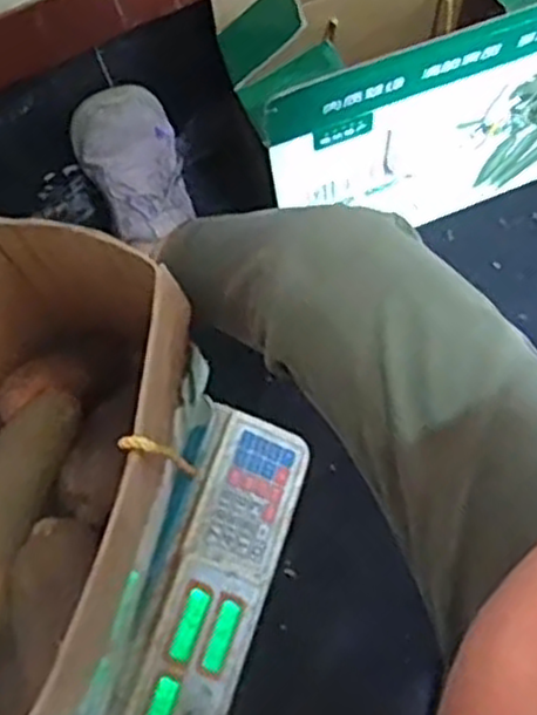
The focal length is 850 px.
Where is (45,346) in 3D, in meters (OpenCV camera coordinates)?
(-0.196, -0.016, 0.779)

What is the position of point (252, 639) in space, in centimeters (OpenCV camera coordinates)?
(-1.1, 23.9, 82.7)

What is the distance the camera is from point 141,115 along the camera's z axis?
79.7 centimetres

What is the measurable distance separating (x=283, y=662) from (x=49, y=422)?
12.36 inches

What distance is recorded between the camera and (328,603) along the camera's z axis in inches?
32.72

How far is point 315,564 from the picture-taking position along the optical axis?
844 mm

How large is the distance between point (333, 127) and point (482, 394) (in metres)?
0.309

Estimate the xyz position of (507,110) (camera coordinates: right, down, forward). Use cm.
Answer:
(23.0, -23.7, 78.1)

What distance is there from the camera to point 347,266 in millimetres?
493

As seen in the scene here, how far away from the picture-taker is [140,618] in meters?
0.776

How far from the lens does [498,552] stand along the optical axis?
51.4 cm

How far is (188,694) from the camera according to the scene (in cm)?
80.1

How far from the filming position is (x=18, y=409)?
0.686m

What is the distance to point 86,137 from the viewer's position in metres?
0.781
